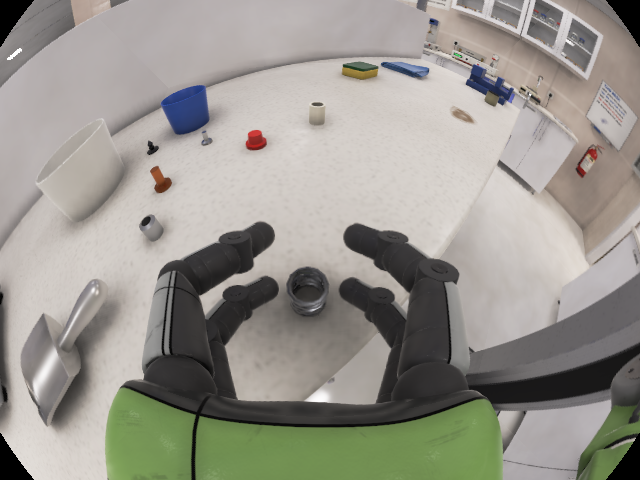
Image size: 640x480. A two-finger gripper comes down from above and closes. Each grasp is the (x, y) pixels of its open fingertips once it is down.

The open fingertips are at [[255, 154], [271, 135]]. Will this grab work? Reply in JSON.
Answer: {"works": false, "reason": "slips"}

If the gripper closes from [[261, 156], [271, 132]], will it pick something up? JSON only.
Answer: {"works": false, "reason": "slips"}

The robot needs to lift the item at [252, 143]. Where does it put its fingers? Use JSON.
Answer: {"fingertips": [[249, 156], [262, 132]]}

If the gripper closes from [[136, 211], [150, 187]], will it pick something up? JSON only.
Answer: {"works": false, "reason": "finger_hits_object"}

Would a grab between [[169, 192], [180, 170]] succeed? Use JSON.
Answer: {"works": false, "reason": "misses"}

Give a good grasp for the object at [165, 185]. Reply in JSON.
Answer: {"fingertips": [[144, 196], [179, 169]]}

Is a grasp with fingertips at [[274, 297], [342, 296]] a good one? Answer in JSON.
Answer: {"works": true}

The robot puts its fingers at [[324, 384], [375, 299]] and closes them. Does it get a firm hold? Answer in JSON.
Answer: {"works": false, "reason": "misses"}

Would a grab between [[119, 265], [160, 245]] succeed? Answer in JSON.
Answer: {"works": false, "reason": "misses"}

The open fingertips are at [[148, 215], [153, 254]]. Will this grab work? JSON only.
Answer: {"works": true}

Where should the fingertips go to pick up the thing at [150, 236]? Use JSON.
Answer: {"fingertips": [[139, 245], [168, 217]]}

